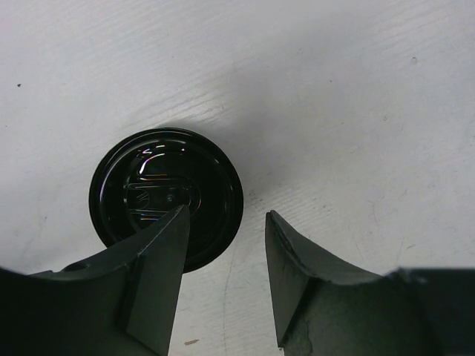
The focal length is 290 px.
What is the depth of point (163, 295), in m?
0.103
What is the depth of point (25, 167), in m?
0.204
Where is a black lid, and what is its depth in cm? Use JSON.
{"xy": [160, 170], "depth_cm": 15.5}
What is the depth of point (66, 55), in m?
0.186
